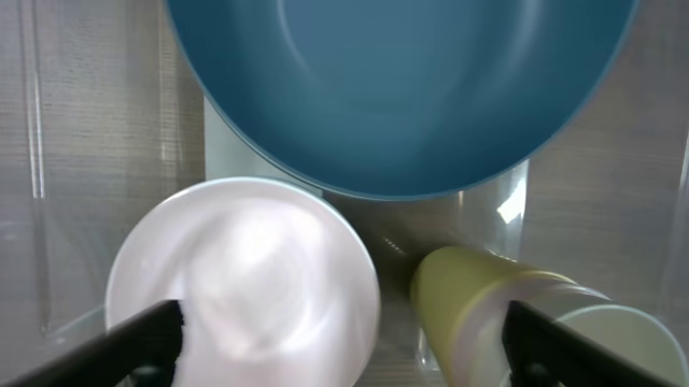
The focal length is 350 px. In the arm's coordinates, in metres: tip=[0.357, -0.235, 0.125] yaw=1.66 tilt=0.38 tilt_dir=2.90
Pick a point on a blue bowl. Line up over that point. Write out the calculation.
Blue bowl: pixel (393, 96)
Going straight down, the gripper lands at: (316, 226)
Gap right in the image ≈ 0.045 m
Gap up in the image ≈ 0.081 m
Image right, in the arm's axes = (cos(yaw), sin(yaw)) = (cos(1.66), sin(1.66)) = (-0.089, 0.996)
Image up, in the arm's axes = (-sin(yaw), cos(yaw)) = (-0.996, -0.089)
Move = gap right × image right + gap up × image up = 0.045 × (-0.089, 0.996) + 0.081 × (-0.996, -0.089) = (-0.085, 0.038) m
New position = tip + move = (0.357, -0.235) + (-0.085, 0.038) = (0.272, -0.197) m
Length of the move = √((-0.085)² + 0.038²) = 0.093 m
Already lined up (within 0.02 m)? 0.093 ≥ 0.02, so no
